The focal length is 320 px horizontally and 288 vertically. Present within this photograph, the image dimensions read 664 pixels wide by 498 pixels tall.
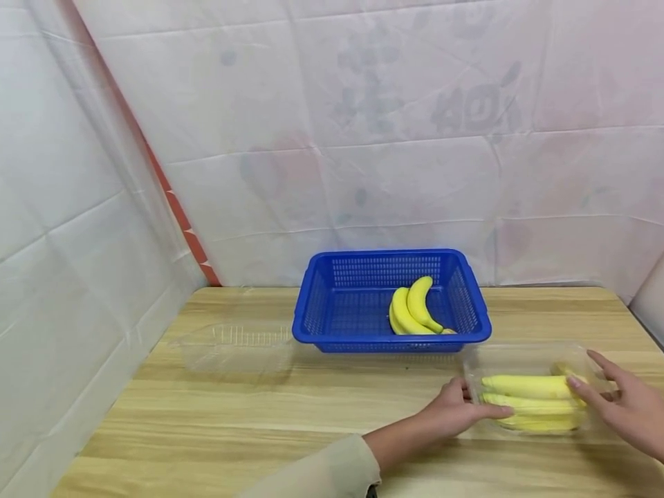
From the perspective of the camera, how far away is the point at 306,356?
632 mm

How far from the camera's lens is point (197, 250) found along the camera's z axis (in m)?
0.783

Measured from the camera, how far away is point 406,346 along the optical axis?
1.870ft

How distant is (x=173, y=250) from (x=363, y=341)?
495mm

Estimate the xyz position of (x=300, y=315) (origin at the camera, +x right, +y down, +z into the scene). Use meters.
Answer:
(-0.057, 0.137, 0.604)

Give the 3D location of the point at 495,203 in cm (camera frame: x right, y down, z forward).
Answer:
(32.7, -10.1, 61.6)

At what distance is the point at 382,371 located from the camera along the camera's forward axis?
59.5 cm

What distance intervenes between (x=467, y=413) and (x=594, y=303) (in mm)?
457

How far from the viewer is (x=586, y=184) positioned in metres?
0.556

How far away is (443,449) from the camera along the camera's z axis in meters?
0.461

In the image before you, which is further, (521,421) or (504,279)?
(504,279)

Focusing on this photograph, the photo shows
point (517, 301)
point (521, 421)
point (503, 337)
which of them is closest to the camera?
point (521, 421)

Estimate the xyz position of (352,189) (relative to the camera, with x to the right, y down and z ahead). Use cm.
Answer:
(4.2, -13.2, 63.6)

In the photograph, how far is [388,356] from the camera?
1.991 feet

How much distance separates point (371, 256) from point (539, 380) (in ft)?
1.360

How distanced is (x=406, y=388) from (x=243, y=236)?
0.483 m

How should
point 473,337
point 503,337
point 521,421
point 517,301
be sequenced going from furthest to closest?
point 517,301
point 503,337
point 473,337
point 521,421

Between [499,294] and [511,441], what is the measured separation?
0.336 metres

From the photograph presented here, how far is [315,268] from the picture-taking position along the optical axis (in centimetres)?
72.8

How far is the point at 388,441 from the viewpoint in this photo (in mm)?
389

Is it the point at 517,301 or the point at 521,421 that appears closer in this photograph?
the point at 521,421

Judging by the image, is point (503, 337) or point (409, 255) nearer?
point (503, 337)

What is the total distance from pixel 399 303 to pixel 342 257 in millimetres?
185
